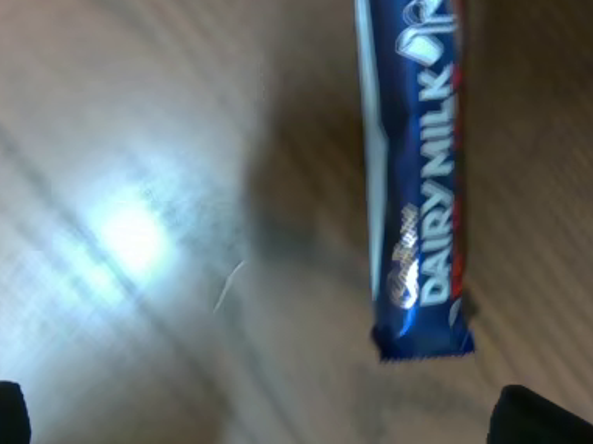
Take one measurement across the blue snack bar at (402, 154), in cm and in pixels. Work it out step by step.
True span ~ 3.0 cm
Endpoints: (366, 156), (459, 153)
Span in the image = sqrt((459 - 366)**2 + (156 - 153)**2) = 93 px
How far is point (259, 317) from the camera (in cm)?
19.5
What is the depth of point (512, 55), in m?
0.166
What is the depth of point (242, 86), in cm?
17.5
